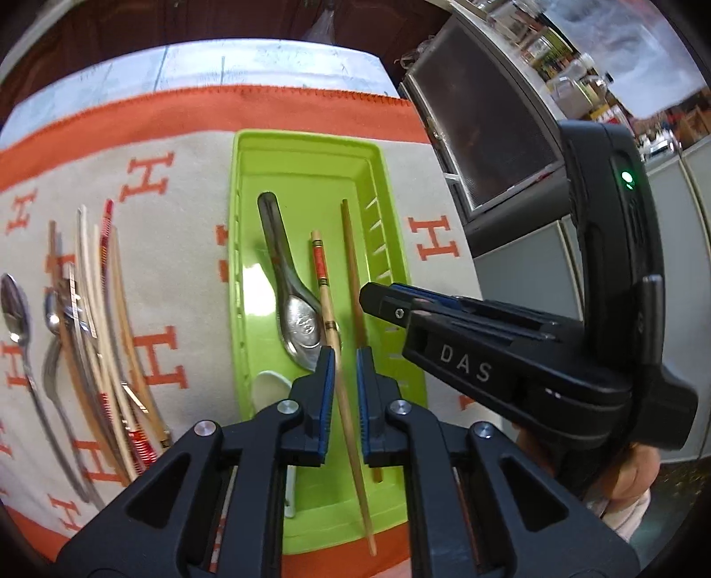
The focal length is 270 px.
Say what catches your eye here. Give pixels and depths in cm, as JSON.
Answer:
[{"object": "orange-and-cream cloth", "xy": [178, 222], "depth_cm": 17.4}, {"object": "patterned chopstick", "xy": [322, 285], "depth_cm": 19.2}, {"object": "metal spoon", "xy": [293, 311], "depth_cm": 18.1}, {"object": "green tray", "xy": [307, 156], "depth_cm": 19.9}]

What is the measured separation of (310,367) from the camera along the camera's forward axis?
175 mm

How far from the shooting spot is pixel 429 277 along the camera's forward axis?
0.789 ft

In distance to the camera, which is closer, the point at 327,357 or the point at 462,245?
the point at 327,357

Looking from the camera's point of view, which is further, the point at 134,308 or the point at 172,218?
the point at 172,218

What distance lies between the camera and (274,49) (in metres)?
0.263

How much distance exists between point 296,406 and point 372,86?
376 millimetres

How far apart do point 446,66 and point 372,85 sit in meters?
0.498

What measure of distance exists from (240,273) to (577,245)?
562 millimetres

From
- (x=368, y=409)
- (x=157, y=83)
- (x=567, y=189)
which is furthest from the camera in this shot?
(x=567, y=189)

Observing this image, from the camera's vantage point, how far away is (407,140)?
27.6cm

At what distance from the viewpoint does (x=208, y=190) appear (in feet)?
0.617

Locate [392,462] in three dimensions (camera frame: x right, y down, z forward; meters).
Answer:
(0.012, 0.050, 0.062)

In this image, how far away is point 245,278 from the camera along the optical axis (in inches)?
7.20

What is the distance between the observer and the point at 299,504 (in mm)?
151

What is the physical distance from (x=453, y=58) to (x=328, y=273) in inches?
29.83

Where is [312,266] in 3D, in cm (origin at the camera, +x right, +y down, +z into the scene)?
(-2.7, -1.0, 20.3)

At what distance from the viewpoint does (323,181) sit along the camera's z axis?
0.225 metres
